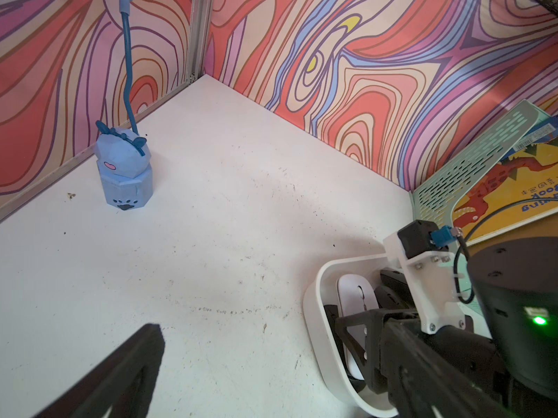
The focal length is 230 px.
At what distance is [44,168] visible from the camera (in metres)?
0.333

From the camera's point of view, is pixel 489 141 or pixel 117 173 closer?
pixel 117 173

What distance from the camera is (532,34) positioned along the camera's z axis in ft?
1.448

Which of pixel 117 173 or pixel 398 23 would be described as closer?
pixel 117 173

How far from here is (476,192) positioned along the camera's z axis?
0.505 meters

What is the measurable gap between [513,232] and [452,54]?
344 mm

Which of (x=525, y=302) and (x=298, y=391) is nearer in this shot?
(x=525, y=302)

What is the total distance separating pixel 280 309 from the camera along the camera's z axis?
32.7cm

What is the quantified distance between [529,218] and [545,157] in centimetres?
12.3

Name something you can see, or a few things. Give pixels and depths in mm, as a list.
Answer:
- blue figurine [125,173]: 270 mm

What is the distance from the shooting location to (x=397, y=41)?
1.613 feet

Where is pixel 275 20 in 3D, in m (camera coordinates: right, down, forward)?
(-0.008, -0.391, 0.512)

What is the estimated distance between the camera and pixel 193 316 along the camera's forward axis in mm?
278

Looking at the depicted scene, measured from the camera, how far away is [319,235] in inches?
17.04

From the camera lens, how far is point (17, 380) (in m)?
0.196

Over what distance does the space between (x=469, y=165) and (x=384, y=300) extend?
1.207 feet

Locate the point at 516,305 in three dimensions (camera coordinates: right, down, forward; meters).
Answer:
(0.124, 0.047, 0.128)

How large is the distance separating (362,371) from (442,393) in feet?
0.731
